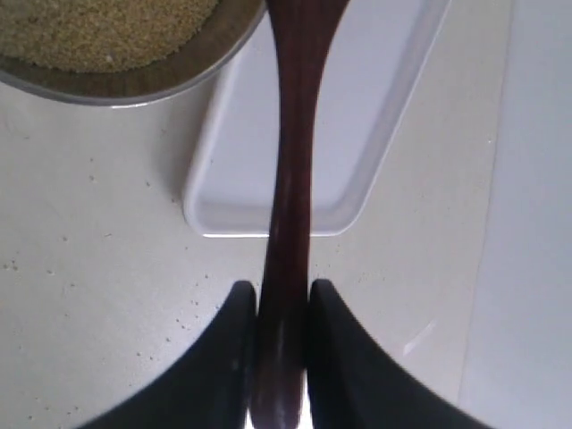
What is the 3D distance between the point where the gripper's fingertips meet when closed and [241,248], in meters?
0.212

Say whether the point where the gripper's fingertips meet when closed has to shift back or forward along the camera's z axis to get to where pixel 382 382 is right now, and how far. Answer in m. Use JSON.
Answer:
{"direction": "back", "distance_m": 0.048}

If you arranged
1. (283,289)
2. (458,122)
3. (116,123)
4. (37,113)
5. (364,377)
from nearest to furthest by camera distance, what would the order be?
1. (364,377)
2. (283,289)
3. (37,113)
4. (116,123)
5. (458,122)

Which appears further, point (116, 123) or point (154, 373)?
point (154, 373)

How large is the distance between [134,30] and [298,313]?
125 millimetres

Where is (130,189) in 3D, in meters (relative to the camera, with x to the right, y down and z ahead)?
(-0.085, -0.004, 0.245)

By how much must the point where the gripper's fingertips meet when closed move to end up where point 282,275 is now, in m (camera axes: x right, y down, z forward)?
(0.000, -0.013, -0.014)

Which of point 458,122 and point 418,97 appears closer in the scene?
point 418,97

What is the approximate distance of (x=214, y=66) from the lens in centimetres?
17.4

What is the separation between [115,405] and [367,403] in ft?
0.973

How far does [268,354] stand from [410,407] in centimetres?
4.5

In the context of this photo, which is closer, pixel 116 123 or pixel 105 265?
pixel 116 123

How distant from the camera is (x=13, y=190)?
206mm

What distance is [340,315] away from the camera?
0.096m

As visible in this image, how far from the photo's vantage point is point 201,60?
0.176m

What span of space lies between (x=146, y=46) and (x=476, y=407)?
3.798 ft

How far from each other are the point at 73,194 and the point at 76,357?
0.355ft

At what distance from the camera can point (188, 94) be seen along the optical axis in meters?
0.245

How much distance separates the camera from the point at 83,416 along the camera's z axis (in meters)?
0.291

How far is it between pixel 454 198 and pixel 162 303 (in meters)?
0.409

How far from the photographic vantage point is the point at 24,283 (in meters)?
0.227

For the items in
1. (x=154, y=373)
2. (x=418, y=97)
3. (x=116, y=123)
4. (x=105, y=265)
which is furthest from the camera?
(x=418, y=97)

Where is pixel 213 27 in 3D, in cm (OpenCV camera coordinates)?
(-2.9, -7.0, 18.4)

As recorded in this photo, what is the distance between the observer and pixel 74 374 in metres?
0.272

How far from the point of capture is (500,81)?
514 millimetres

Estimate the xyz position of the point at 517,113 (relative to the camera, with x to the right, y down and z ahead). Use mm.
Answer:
(280, -100, 532)

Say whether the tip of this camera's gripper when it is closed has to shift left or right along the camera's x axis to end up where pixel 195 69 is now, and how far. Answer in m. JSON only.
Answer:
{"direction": "left", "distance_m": 0.034}
